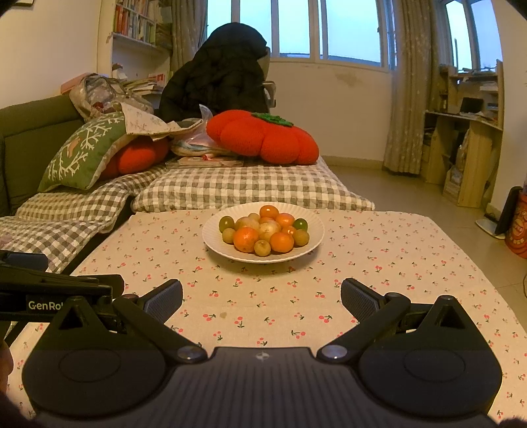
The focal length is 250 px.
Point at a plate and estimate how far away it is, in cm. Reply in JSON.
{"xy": [211, 233], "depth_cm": 41.5}
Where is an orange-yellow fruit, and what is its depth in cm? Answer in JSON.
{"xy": [282, 243], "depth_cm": 36.5}
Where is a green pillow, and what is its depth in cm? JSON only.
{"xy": [81, 159], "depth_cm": 52.0}
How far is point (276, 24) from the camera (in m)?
1.843
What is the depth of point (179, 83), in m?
1.150
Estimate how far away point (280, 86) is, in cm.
210.4
